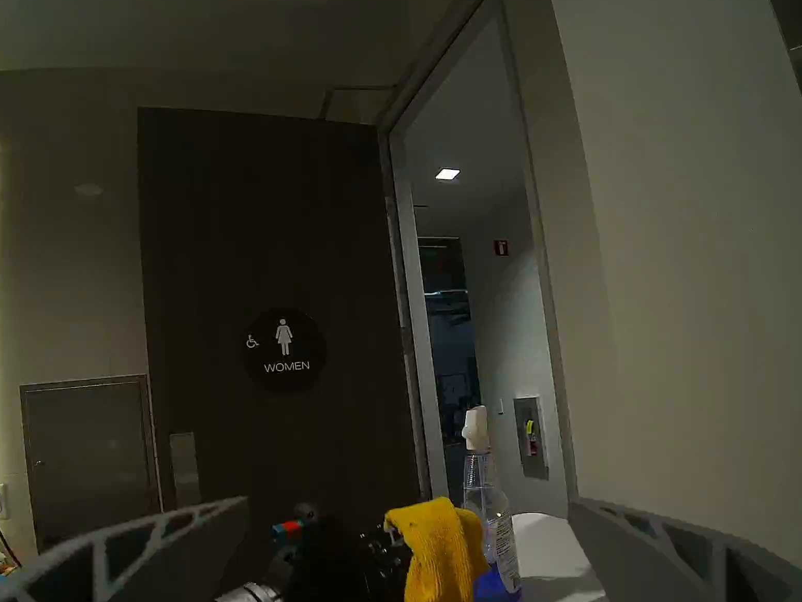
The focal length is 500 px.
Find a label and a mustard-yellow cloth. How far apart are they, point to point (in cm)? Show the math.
Label: at (507, 557), depth: about 66.2 cm
Mustard-yellow cloth: at (442, 536), depth: about 37.1 cm
Offset across the image: about 16.7 cm
Depth offset = 66.2 - 37.1 = 29.1 cm
Straight-line distance = sqrt(offset across the image^2 + depth offset^2) = sqrt(16.7^2 + 29.1^2) = 33.6 cm
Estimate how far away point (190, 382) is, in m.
1.610
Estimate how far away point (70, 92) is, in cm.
167.8
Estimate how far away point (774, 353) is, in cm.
42.3
